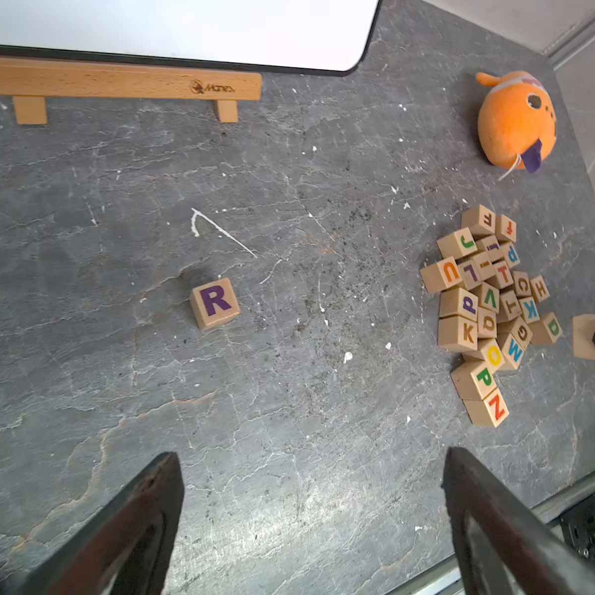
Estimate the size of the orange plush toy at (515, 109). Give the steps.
True size ≈ 12.7 cm
Edge pixels: (514, 71), (518, 168)
Size in the image = √((518 − 514)² + (168 − 71)²) = 97 px
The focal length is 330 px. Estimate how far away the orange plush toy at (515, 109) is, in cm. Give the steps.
Distance from the camera = focal length × true size ÷ size in the image = 330 × 12.7 ÷ 97 = 43.2 cm
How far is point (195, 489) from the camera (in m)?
0.25
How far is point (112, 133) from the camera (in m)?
0.28
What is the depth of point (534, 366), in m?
0.45
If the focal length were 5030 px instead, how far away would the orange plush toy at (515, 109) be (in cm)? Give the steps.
Distance from the camera = focal length × true size ÷ size in the image = 5030 × 12.7 ÷ 97 = 658.6 cm
